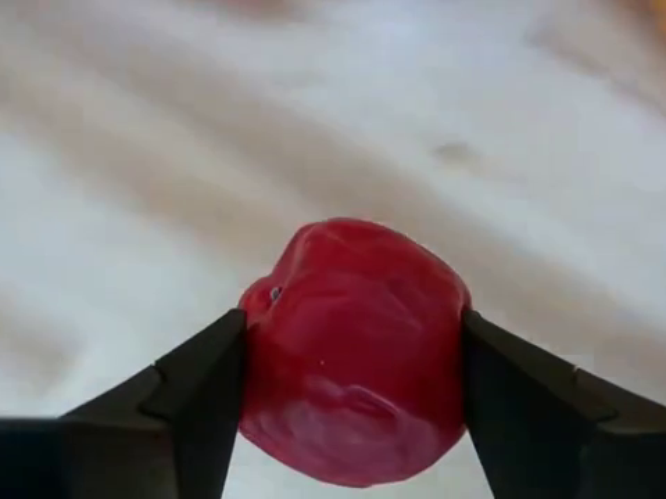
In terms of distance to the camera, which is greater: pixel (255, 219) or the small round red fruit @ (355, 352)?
pixel (255, 219)
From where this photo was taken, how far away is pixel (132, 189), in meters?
0.213 meters
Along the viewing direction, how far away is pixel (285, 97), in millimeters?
198 millimeters
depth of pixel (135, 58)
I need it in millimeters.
196 millimeters
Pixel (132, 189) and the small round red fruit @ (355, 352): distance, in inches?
6.6 inches
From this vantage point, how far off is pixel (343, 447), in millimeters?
88 millimeters
